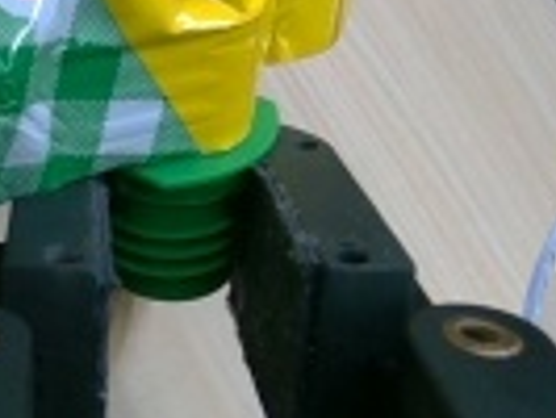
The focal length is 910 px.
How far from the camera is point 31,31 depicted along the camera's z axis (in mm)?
70

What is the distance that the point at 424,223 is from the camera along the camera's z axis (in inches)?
13.69

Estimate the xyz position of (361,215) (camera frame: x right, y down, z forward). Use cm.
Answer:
(0.7, 0.0, 9.0)

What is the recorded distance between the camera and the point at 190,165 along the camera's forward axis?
0.10 metres

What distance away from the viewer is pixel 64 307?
0.250 ft

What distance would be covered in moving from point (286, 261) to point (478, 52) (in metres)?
0.39

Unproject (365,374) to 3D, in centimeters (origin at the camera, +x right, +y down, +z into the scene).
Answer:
(0.7, 1.4, 8.4)

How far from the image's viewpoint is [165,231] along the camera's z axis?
0.327ft

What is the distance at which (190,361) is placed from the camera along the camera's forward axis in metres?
0.23

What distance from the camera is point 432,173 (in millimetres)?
368

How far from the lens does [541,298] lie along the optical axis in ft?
0.44

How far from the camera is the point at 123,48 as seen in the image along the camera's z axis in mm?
78

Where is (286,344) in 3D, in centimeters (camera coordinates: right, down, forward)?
(0.0, 1.2, 8.7)
